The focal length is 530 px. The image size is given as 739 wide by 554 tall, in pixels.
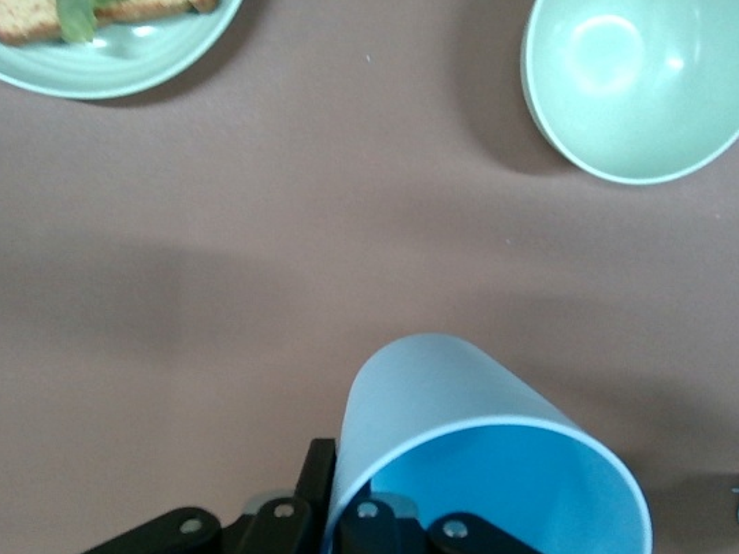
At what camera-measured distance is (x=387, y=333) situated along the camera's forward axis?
356mm

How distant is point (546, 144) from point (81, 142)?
28.3 centimetres

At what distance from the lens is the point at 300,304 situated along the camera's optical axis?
0.348 m

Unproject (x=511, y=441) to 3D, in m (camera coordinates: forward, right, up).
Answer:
(0.196, 0.053, -0.061)

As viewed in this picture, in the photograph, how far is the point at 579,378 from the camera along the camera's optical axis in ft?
1.227

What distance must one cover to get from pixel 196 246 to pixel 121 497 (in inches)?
7.59

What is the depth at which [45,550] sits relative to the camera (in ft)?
1.245

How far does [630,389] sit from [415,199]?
0.690 ft

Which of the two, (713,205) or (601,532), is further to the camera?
(713,205)

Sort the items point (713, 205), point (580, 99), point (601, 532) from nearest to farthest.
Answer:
point (601, 532), point (580, 99), point (713, 205)

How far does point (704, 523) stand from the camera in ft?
1.351

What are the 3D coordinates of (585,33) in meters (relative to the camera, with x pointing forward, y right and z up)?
(0.311, 0.126, 0.142)

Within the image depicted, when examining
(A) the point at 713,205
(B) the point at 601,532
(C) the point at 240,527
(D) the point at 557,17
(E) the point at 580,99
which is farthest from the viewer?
(A) the point at 713,205

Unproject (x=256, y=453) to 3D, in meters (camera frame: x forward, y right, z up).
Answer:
(0.372, -0.080, -0.125)

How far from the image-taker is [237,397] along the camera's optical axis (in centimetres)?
36.1

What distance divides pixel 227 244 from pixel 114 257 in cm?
7.2

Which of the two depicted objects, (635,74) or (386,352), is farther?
(635,74)

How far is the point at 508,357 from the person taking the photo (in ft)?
1.203

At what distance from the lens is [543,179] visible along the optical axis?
33.9 centimetres

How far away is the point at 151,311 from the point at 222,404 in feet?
0.258

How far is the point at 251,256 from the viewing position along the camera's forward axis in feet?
1.109

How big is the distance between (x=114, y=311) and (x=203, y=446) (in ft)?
0.365
